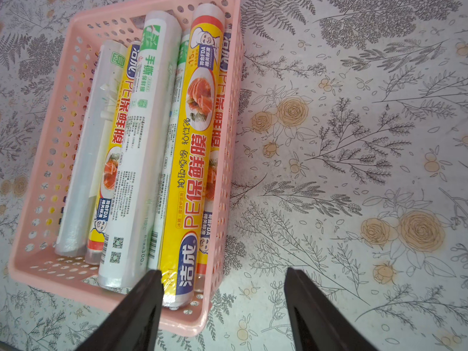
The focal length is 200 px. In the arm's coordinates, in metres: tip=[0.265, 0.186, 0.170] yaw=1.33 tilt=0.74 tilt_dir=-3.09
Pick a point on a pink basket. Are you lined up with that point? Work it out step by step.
Pink basket: pixel (55, 273)
Spot straight below the gripper: (256, 247)
Gap right in the picture ≈ -0.230 m
Gap up in the picture ≈ -0.030 m
Picture right, in the arm's axes = (cos(yaw), sin(yaw)) = (cos(1.33), sin(1.33)) = (0.238, 0.971)
Picture up, in the arm's axes = (-sin(yaw), cos(yaw)) = (-0.971, 0.238)
Move = gap right × picture right + gap up × picture up = -0.230 × (0.238, 0.971) + (-0.030) × (-0.971, 0.238) = (-0.026, -0.230) m
Goal = tip + move = (0.265, 0.186) + (-0.026, -0.230) = (0.239, -0.044) m
Length of the move = √((-0.026)² + (-0.230)²) = 0.231 m
Lined up (within 0.02 m)? 0.231 ≥ 0.02, so no
